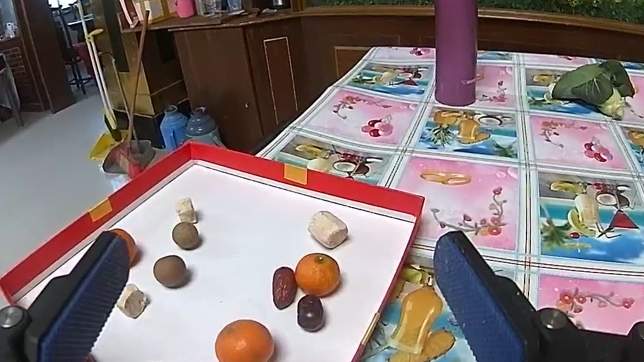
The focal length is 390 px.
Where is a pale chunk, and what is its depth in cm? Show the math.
Pixel: (328, 230)
Opposite edges: (312, 217), (343, 242)
Size in the image = sqrt((343 - 312)^2 + (242 - 217)^2) = 40 px
Physical size: about 3.2 cm
Distance from the camera = focal length * physical size / size in the image = 390 * 3.2 / 40 = 31.2 cm
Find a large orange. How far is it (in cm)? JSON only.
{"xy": [244, 347], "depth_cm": 19.8}
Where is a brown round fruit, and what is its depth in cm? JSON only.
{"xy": [169, 270], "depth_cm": 26.9}
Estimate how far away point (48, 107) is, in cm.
338.1
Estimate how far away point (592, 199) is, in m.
0.29
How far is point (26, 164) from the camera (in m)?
2.38
